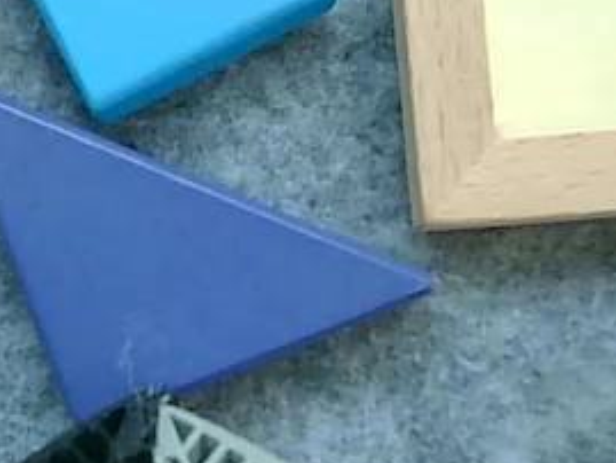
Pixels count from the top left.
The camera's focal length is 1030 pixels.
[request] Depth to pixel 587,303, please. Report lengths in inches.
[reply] approximately 5.2 in
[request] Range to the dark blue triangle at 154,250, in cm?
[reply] approximately 12.3 cm
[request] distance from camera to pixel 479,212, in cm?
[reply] approximately 12.5 cm
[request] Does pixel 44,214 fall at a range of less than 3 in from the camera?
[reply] nope
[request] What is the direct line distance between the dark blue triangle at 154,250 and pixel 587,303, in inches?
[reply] approximately 2.1 in
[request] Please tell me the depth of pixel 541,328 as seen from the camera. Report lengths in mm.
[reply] approximately 132 mm
